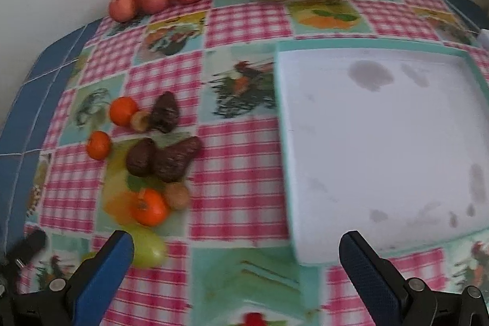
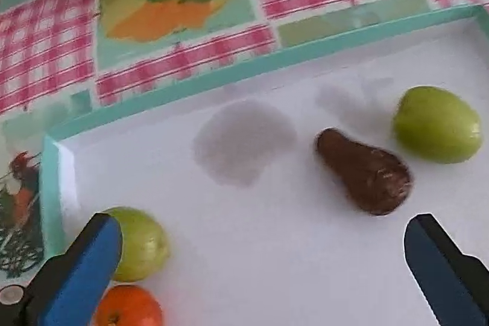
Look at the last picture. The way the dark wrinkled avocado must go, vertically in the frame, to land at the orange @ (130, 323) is down.
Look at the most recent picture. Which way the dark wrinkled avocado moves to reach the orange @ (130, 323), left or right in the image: left.
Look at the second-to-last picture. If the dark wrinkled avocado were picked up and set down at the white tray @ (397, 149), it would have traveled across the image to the right.
